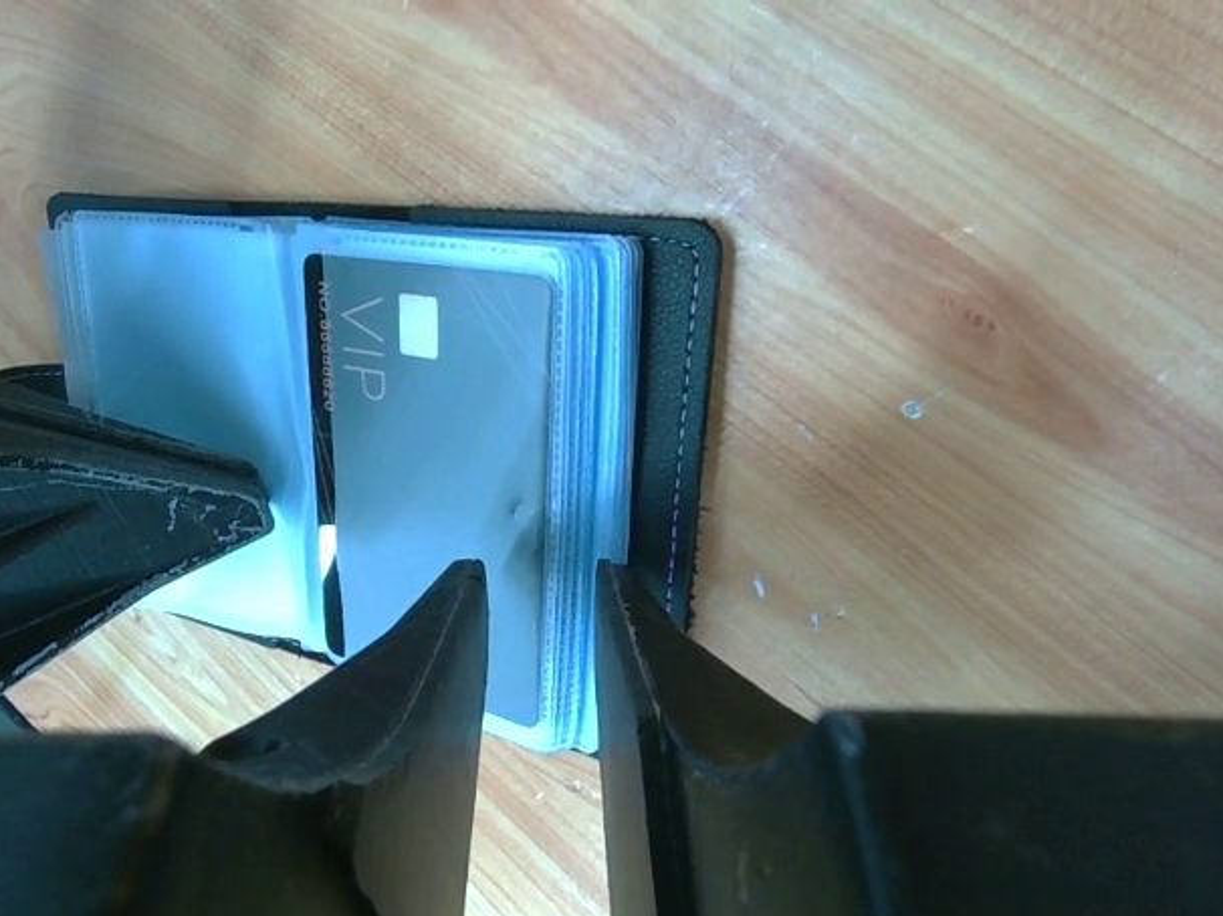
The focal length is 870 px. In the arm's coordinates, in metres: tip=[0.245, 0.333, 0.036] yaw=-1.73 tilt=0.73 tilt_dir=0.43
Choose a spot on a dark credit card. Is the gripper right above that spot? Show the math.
Dark credit card: pixel (430, 454)
Where the gripper would land: (522, 570)
Error right in the picture ≈ -0.019 m
Error up in the picture ≈ 0.019 m
Picture right, in the arm's axes = (cos(yaw), sin(yaw)) = (cos(-1.73), sin(-1.73)) = (-0.159, -0.987)
Picture up, in the arm's axes = (-sin(yaw), cos(yaw)) = (0.987, -0.159)
Move = error right × picture right + error up × picture up = -0.019 × (-0.159, -0.987) + 0.019 × (0.987, -0.159) = (0.022, 0.016) m
Target = tip + move = (0.245, 0.333) + (0.022, 0.016) = (0.267, 0.349) m
Length of the move = √(0.022² + 0.016²) = 0.027 m
Lined up (within 0.02 m)? 0.027 ≥ 0.02, so no
